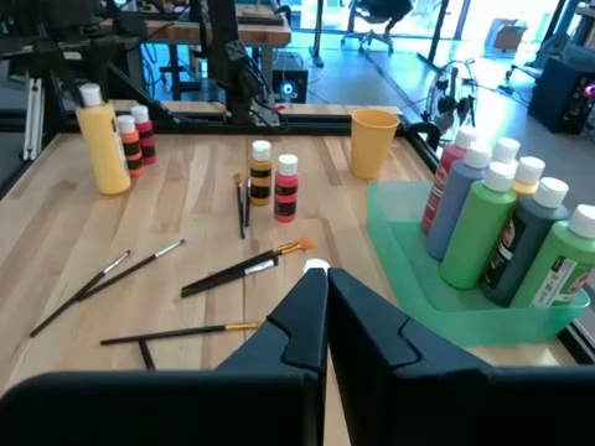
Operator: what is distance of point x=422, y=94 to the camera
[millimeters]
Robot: 3406mm.
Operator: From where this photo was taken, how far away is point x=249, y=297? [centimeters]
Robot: 47.2cm.
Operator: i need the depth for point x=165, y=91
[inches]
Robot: 112.8in.
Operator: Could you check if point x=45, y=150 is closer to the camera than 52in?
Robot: Yes.
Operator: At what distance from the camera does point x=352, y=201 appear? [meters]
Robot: 0.658m.
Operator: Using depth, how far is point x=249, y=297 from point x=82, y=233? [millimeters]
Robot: 260mm.
